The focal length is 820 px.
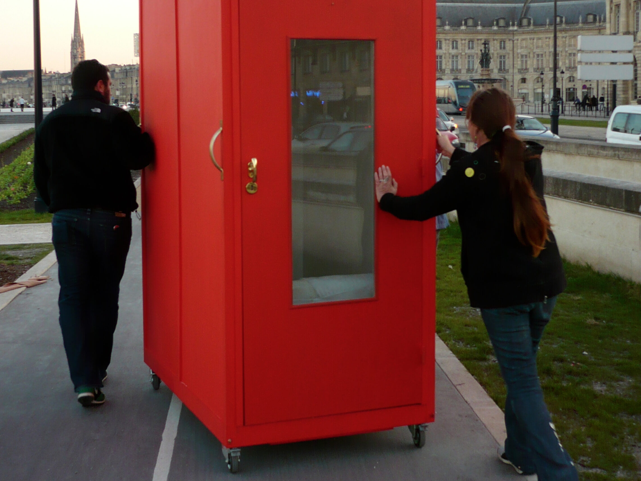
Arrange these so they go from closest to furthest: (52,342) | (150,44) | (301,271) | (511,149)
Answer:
(511,149) → (301,271) → (150,44) → (52,342)

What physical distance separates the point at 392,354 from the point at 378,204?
699 millimetres

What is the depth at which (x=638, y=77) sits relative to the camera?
7345 cm

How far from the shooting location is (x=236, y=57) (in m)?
3.38

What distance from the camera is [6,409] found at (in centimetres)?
457

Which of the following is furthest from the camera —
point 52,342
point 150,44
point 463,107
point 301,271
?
point 463,107

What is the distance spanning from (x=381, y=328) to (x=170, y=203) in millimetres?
1323

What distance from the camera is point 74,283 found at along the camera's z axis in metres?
4.42

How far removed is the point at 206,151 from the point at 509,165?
1342 millimetres

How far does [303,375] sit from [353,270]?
1.77ft

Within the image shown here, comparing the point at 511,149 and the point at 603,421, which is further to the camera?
the point at 603,421

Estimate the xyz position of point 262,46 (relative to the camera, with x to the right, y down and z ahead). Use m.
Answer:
(-0.24, -0.81, 3.42)

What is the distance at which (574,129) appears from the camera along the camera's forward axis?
3928 centimetres

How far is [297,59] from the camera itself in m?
3.52

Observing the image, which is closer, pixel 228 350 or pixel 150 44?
pixel 228 350

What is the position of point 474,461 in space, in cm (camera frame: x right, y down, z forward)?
(71, 102, 380)

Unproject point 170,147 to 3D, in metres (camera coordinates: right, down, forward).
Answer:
(-0.77, -0.48, 4.21)

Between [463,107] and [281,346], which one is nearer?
[281,346]

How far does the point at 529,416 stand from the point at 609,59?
2397 cm

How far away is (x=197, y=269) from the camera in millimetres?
3900

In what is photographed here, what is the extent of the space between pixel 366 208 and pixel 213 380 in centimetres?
106

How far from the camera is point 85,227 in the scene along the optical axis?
171 inches

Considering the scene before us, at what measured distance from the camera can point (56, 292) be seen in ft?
25.2
